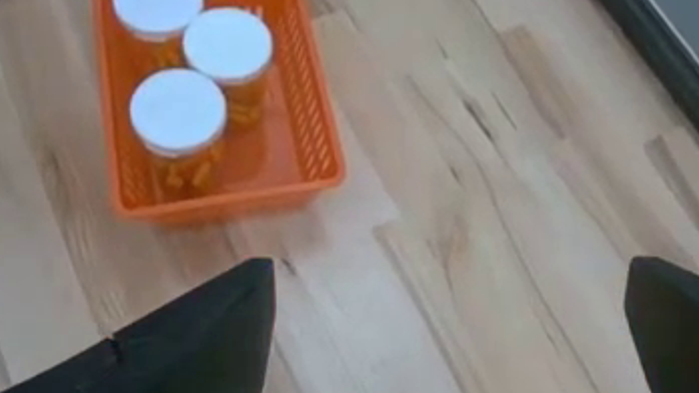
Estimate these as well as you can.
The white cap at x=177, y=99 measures 4.4 cm across.
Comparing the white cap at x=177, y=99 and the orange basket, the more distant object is the orange basket.
